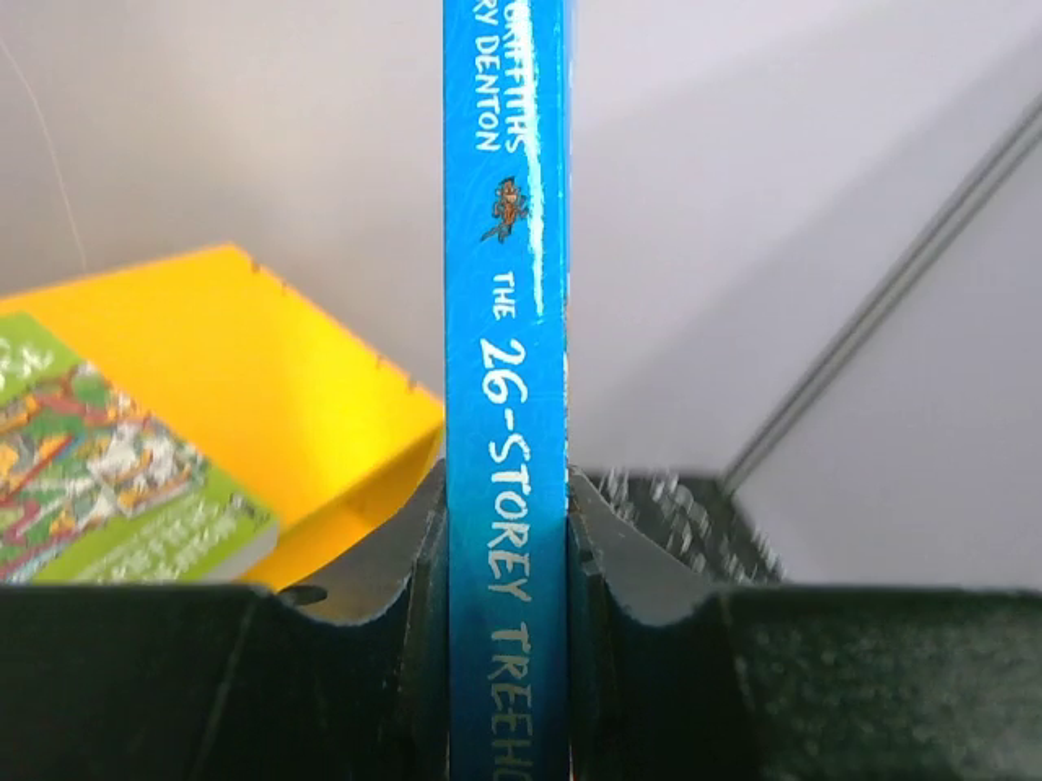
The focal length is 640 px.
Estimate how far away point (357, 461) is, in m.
0.39
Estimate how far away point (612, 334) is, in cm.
80.3
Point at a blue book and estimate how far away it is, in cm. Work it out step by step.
Position in the image: (505, 44)
Edge pixels: (446, 390), (565, 390)
Apparent size = 565 - 446 = 119 px
Real size ≈ 2.0 cm
Depth = focal length × real size / apparent size = 640 × 2.0 / 119 = 10.8 cm
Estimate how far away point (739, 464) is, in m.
1.12
